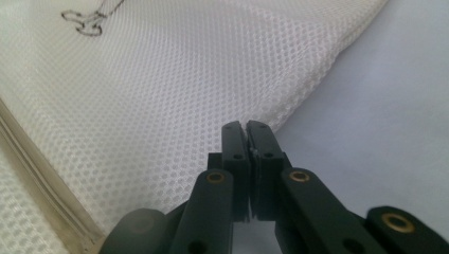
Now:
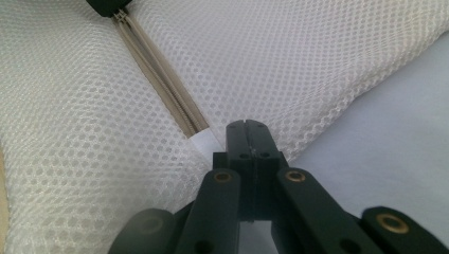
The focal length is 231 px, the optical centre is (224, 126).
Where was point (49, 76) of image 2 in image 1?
out of view
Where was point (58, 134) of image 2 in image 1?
out of view
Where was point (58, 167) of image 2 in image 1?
out of view
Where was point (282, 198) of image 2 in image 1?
on the gripper
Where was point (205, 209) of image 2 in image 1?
on the gripper
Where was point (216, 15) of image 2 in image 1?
[110, 74]
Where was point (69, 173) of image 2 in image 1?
out of view
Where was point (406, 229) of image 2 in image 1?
on the gripper
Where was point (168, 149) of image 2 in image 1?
out of view
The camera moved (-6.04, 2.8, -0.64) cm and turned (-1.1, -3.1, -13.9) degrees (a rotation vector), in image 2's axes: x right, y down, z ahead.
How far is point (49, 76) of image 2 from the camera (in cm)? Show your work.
Same point in image 1: out of view, so can't triangulate
Depth by eye: about 13.7 cm
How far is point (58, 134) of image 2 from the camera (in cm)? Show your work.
Same point in image 1: out of view, so can't triangulate
Depth by eye: about 10.1 cm
